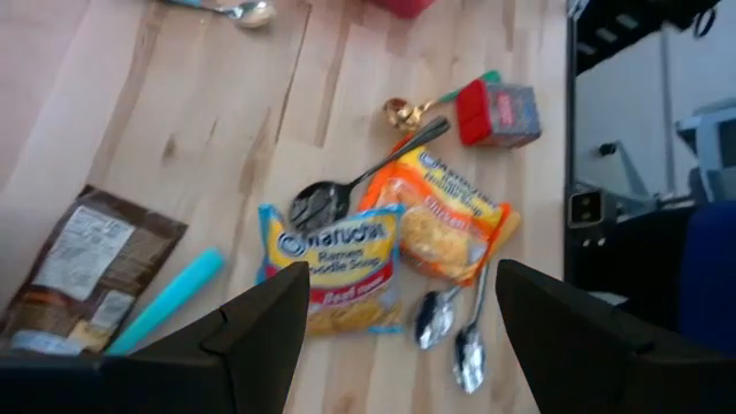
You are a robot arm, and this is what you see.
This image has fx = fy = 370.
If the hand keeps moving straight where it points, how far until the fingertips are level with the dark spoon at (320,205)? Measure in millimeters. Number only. 213
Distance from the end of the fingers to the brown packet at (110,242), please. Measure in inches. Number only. 10.6
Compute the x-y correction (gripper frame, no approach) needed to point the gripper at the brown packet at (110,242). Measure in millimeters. 208 left / 63 down
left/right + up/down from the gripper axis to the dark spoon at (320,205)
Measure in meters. 0.056 left / 0.052 down
